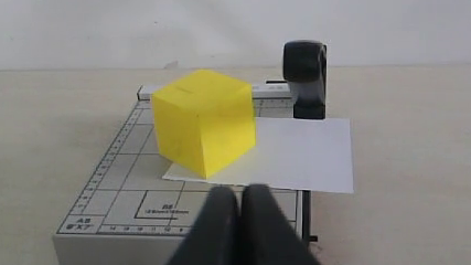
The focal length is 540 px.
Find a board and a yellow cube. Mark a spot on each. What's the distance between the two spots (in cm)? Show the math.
Board: at (130, 216), depth ≈ 39.6 cm
Yellow cube: at (202, 112), depth ≈ 40.9 cm
Difference in the image plane ≈ 9.1 cm
Depth difference = 40.9 - 39.6 = 1.3 cm
Straight-line distance = sqrt(difference in the image plane^2 + depth difference^2) = sqrt(9.1^2 + 1.3^2) = 9.2 cm
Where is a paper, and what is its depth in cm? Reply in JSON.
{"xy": [298, 154], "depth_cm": 45.0}
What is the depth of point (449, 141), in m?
0.516
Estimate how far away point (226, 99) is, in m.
0.425
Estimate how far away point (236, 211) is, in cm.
10.3
